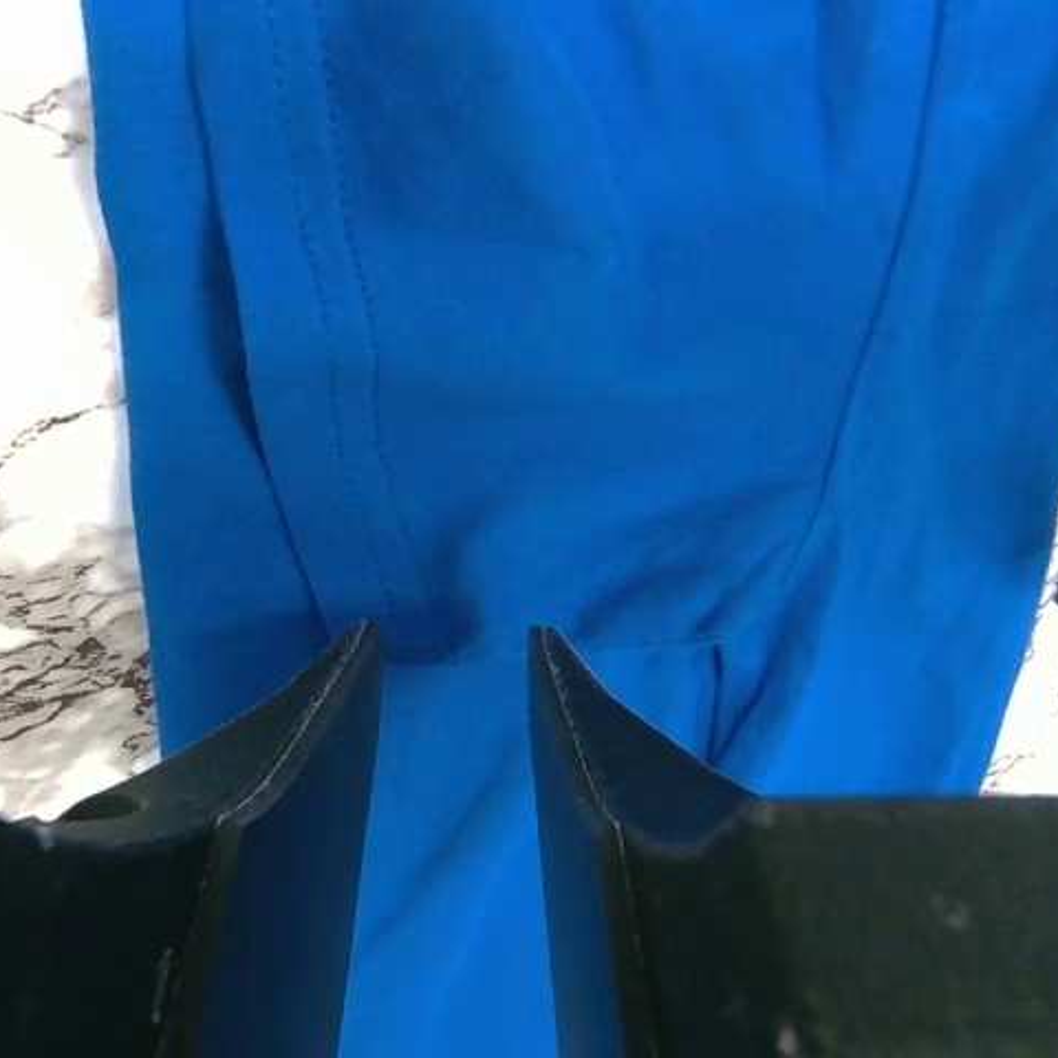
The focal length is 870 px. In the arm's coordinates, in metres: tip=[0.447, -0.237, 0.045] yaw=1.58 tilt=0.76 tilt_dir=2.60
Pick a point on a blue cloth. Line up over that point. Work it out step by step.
Blue cloth: at (657, 329)
Where the gripper would land: (421, 622)
Offset right in the image: about 0.047 m
Offset up in the image: about 0.053 m
Image right, in the arm's axes = (cos(yaw), sin(yaw)) = (cos(1.58), sin(1.58)) = (-0.009, 1.000)
Image up, in the arm's axes = (-sin(yaw), cos(yaw)) = (-1.000, -0.009)
Move = offset right * image right + offset up * image up = 0.047 * (-0.009, 1.000) + 0.053 * (-1.000, -0.009) = (-0.053, 0.047) m
New position = tip + move = (0.447, -0.237) + (-0.053, 0.047) = (0.394, -0.190) m
Length of the move = sqrt((-0.053)^2 + 0.047^2) = 0.071 m
Lined up already (within 0.02 m)? 0.071 >= 0.02, so no
